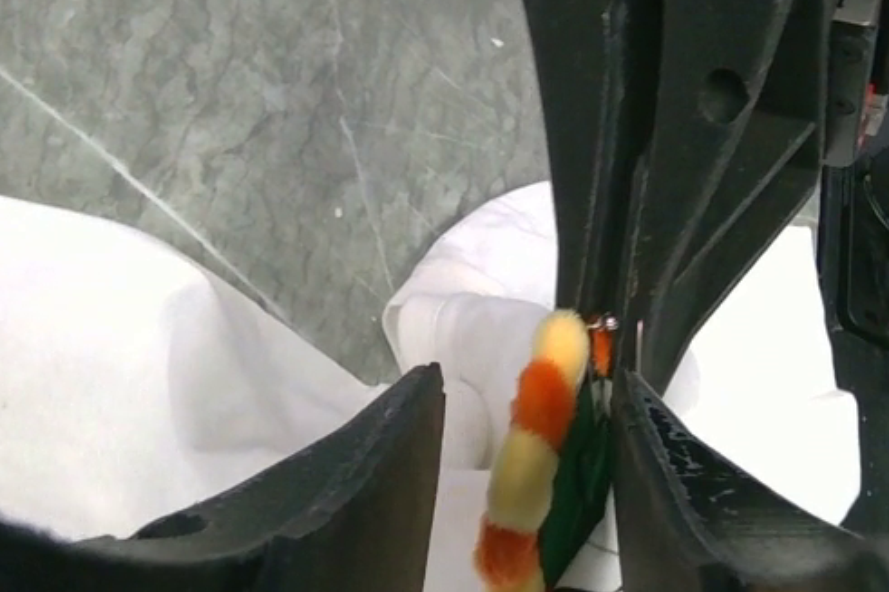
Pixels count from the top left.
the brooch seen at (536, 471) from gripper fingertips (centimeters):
1.8
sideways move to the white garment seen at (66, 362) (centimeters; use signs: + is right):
-15.9
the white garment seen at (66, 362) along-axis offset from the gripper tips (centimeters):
6.4
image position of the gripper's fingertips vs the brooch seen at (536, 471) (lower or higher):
higher
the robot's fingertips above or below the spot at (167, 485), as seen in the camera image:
above
